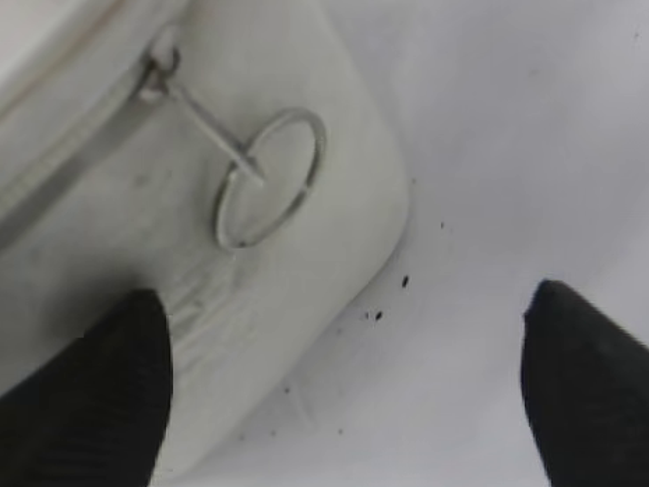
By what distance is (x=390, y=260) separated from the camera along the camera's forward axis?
0.646 feet

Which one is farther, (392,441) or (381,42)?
(381,42)

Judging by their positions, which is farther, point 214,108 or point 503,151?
point 503,151

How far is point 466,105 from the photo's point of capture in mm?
207

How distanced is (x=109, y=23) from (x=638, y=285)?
14.4 cm

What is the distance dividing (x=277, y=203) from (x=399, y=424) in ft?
0.235

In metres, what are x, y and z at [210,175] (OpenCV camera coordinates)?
(-0.021, -0.012, 0.125)

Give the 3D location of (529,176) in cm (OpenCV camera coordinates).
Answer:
(5.9, -1.9, 19.3)

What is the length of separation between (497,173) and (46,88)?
0.139 metres

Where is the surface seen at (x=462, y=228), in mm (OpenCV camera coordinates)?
(39, -4, 194)

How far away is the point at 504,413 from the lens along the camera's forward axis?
174 mm

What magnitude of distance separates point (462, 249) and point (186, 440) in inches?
3.53

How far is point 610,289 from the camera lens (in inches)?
6.95

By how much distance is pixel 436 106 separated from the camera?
0.689ft

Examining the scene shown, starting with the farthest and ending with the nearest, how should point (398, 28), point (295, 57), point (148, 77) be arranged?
point (398, 28) > point (295, 57) > point (148, 77)

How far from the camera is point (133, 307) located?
0.363ft

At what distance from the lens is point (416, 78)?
21.6 cm

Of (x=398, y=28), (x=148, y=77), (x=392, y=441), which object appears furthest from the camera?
(x=398, y=28)

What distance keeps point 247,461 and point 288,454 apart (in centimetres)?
1.1

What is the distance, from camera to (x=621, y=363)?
9.0 centimetres

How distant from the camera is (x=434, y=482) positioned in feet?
0.569

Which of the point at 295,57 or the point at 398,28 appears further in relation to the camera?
the point at 398,28
